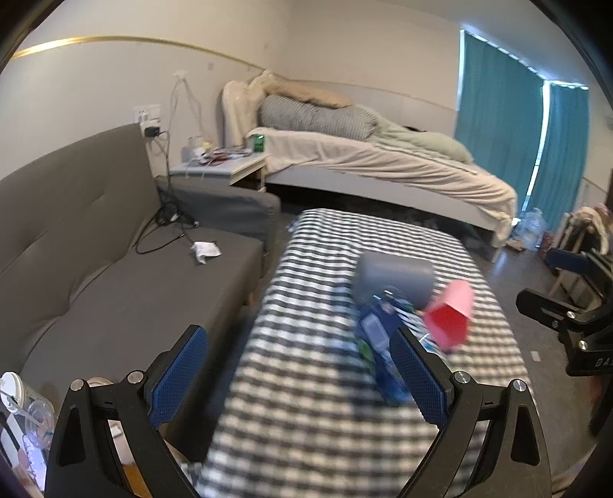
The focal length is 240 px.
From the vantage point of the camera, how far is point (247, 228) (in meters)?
0.826

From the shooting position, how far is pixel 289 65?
81.14 inches

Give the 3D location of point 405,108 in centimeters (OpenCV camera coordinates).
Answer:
(122.3, -175.3, 208.0)

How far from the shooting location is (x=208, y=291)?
57.8 centimetres

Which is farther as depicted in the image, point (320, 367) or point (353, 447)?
point (320, 367)

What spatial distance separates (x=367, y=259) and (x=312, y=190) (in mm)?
1516

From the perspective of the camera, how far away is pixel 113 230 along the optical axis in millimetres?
624

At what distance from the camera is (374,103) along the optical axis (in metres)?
2.140

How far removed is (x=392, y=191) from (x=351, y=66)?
1.897m

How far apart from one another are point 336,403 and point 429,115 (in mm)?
3010

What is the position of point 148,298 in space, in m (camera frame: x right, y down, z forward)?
(-0.397, 0.095, 0.528)

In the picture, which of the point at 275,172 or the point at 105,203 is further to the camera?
the point at 275,172

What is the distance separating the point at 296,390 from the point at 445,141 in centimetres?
212.0

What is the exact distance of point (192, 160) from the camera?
1008 millimetres

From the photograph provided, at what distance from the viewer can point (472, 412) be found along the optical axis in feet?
0.151

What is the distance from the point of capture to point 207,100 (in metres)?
1.095

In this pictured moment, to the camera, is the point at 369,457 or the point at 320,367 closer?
the point at 369,457

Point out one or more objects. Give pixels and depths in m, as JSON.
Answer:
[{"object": "bedside table", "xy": [226, 169], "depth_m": 0.979}, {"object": "pink cup", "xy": [450, 318], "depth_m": 0.224}, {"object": "grey sofa", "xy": [96, 249], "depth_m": 0.560}, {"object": "bed", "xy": [383, 165], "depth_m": 1.276}]
